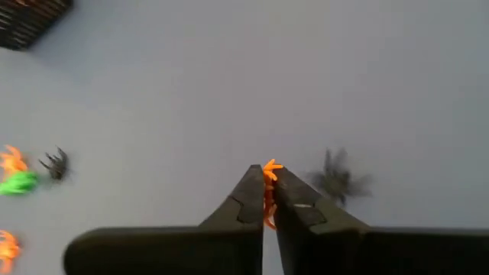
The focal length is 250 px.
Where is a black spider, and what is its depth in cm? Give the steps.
Position in the image: (58, 168)
Edges: (48, 170), (67, 156)
Size in the image = sqrt((67 - 48)^2 + (170 - 156)^2) = 24 px
Actual size ≈ 2.2 cm
Depth = focal length * actual size / size in the image = 250 * 2.2 / 24 = 22.9 cm
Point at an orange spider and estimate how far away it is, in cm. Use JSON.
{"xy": [270, 176], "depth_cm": 9.5}
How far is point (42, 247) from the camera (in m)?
0.20
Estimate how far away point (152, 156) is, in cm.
18.4
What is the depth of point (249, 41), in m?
0.18
